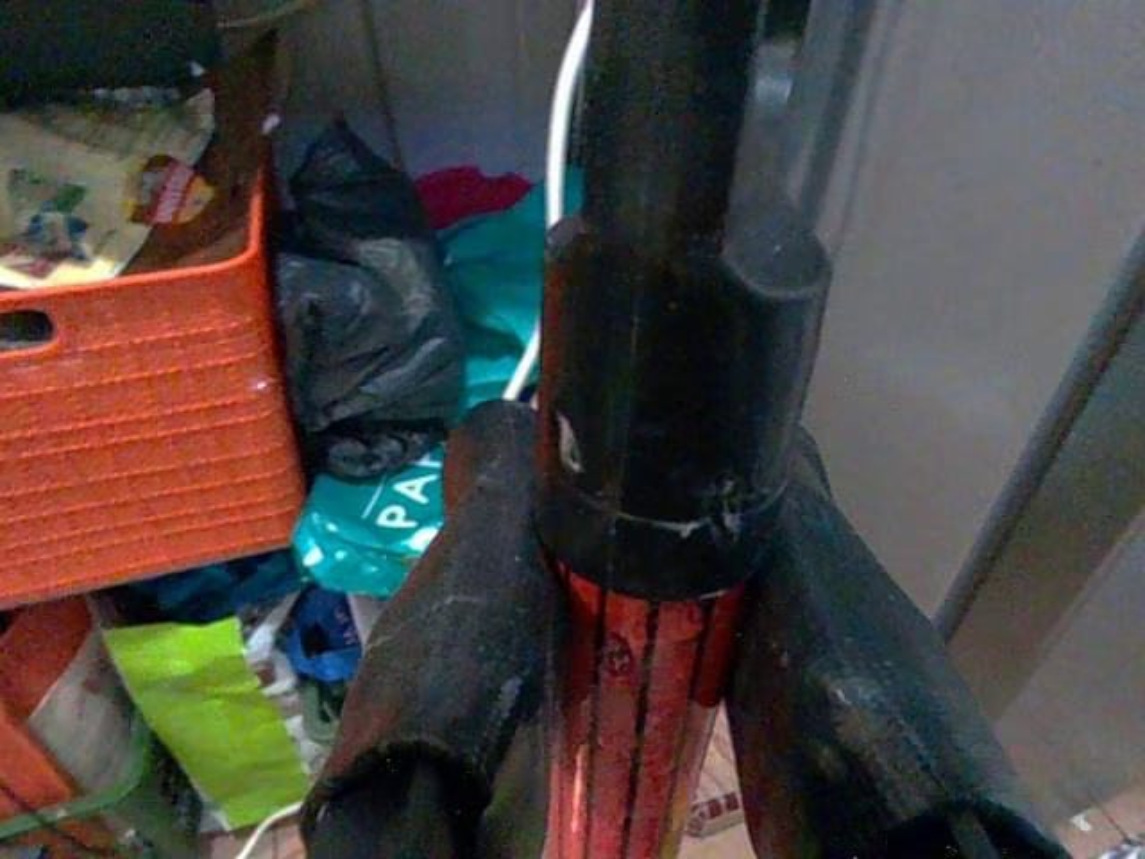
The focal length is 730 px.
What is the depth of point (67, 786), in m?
0.567
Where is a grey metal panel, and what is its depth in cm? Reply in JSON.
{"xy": [966, 305], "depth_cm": 39.1}
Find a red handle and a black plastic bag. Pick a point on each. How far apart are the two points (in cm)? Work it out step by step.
Red handle: at (630, 718), depth ≈ 7.7 cm
Black plastic bag: at (367, 330), depth ≈ 42.3 cm
Offset across the image ≈ 15.3 cm
Depth offset = 42.3 - 7.7 = 34.6 cm
Straight-line distance = sqrt(offset across the image^2 + depth offset^2) = sqrt(15.3^2 + 34.6^2) = 37.8 cm
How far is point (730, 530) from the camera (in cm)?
6.2
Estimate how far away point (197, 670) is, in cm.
56.4
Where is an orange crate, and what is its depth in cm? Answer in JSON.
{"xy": [135, 450], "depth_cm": 38.7}
